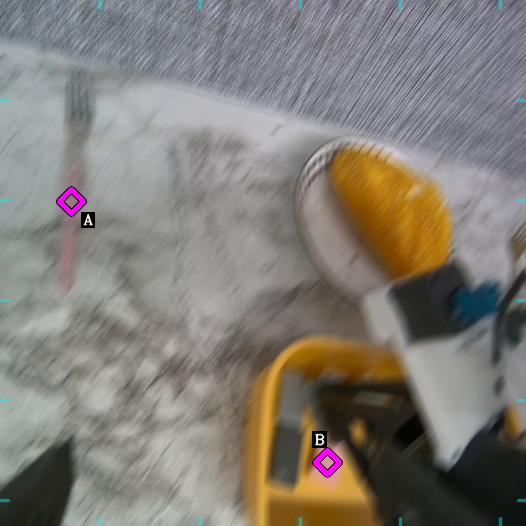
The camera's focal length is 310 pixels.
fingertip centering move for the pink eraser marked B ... 9.5 cm to the right / 16.1 cm down
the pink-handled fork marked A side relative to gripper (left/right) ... left
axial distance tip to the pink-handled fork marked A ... 22.1 cm
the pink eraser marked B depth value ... 26.6 cm
